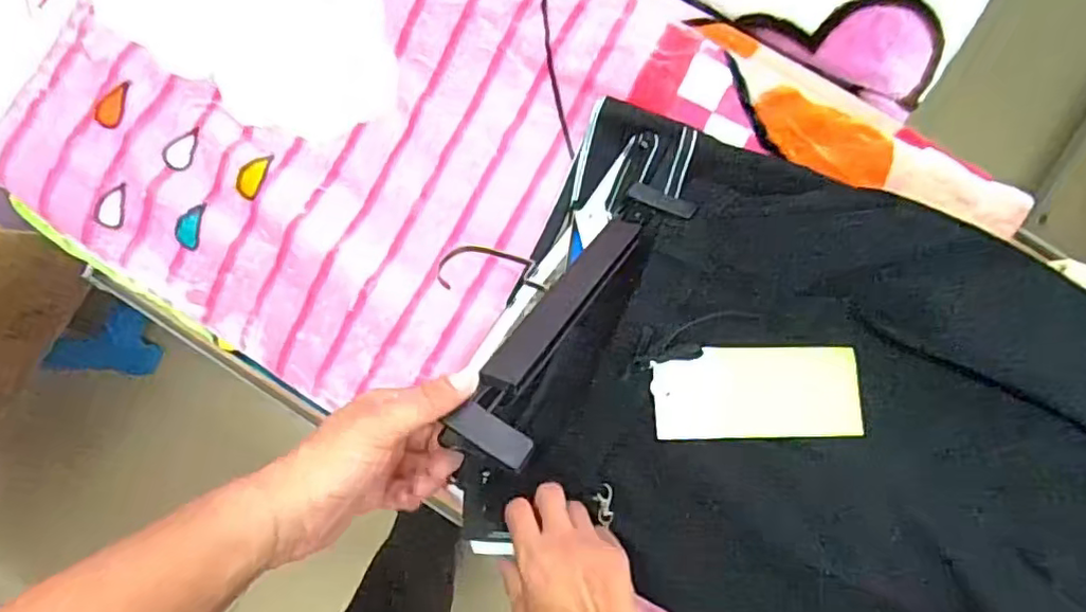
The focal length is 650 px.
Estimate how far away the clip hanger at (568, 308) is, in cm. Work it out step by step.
Edge pixels: (655, 190), (478, 453)
Real span ≈ 23.0 cm
Span in pixels = sqrt((655 - 478)^2 + (453 - 190)^2) = 317 px
Depth = focal length * real span / span in pixels = 650 * 23.0 / 317 = 47.2 cm
